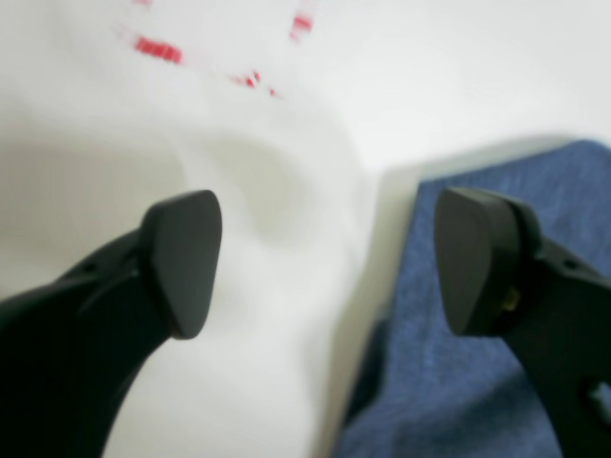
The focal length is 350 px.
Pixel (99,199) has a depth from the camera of 164 mm.
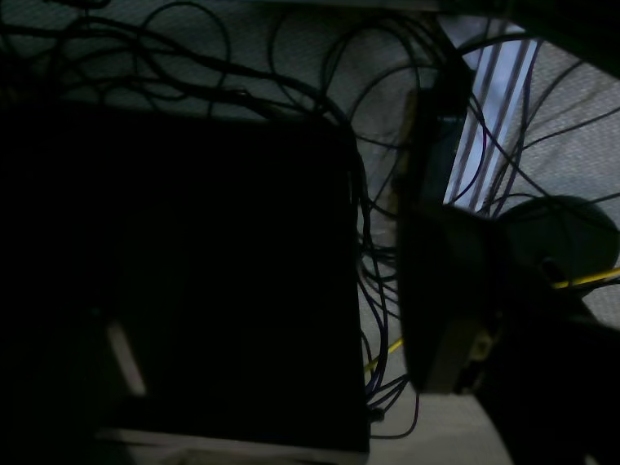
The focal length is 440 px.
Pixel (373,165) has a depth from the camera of 674 mm.
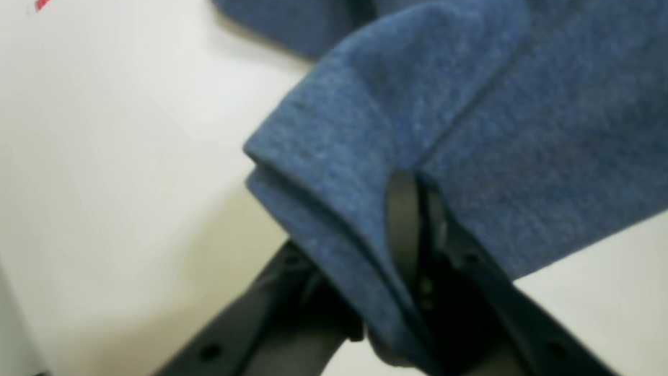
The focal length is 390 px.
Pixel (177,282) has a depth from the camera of 299 mm.
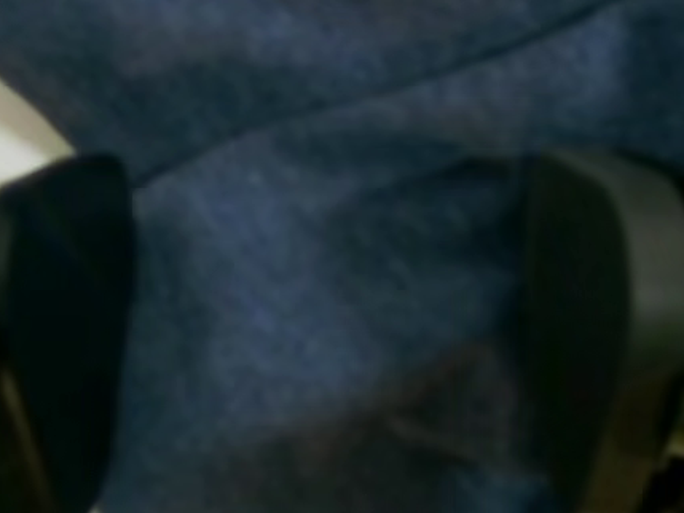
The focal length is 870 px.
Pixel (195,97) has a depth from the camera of 135 mm.
